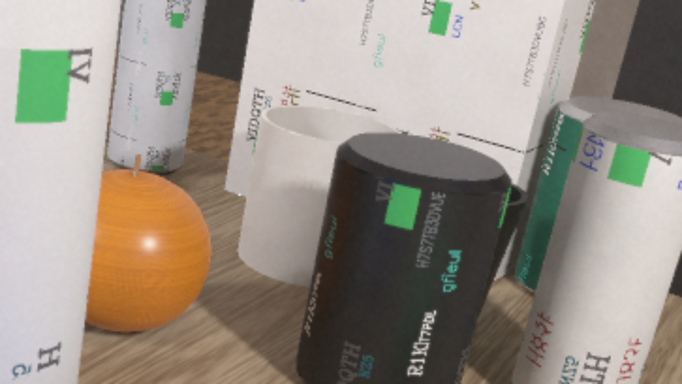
closer to camera: the point at [553, 76] or the can at [609, 268]?
the can at [609, 268]
Checking: how far is the point at [463, 221] from my camera right now (inches)?
18 inches
is the camera less than 40 inches away from the point at [465, 226]
(Y/N)
Y
Calculate the distance from the can at [609, 268] to the point at [434, 304]. I need it in inches.
3 inches
Which is at less depth: the point at [434, 304] or the point at [262, 270]?
the point at [434, 304]
does the point at [470, 230] exceed 7.8 inches in distance from the camera
(Y/N)
Y
